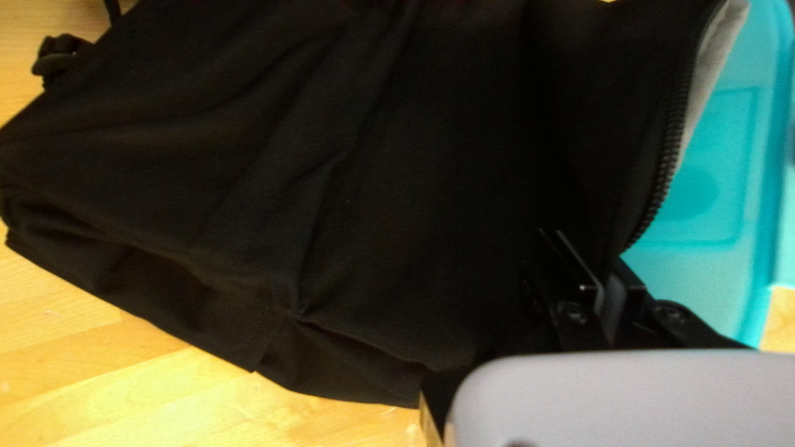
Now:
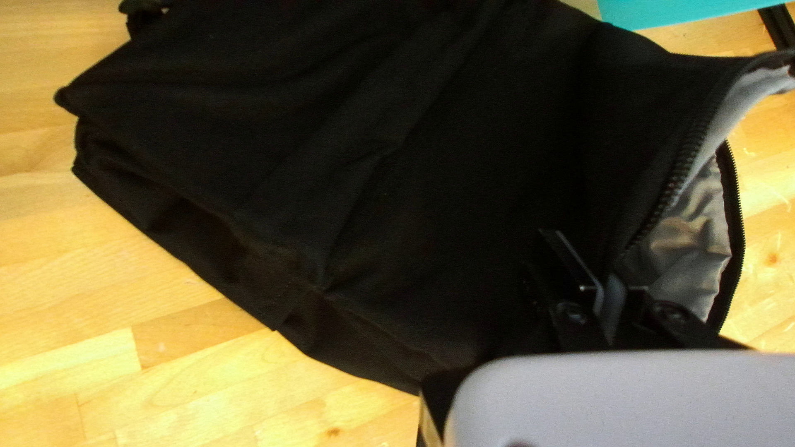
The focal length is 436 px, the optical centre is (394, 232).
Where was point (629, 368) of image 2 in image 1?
on the gripper
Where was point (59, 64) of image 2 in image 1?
out of view
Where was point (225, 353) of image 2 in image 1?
[83, 393]
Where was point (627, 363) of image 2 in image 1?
on the gripper
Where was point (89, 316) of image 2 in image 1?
out of view
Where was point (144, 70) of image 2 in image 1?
moved
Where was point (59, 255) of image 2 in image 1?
out of view
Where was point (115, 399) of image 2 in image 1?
out of view
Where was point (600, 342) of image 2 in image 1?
on the gripper
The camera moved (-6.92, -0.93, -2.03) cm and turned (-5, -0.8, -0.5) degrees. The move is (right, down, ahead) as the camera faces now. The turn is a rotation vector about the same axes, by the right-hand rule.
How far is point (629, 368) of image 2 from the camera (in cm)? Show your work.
In image 1: it moves with the camera, so can't triangulate
Depth ≈ 7.8 cm
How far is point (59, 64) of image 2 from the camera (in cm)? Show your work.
In image 1: out of view, so can't triangulate
Depth ≈ 29.6 cm
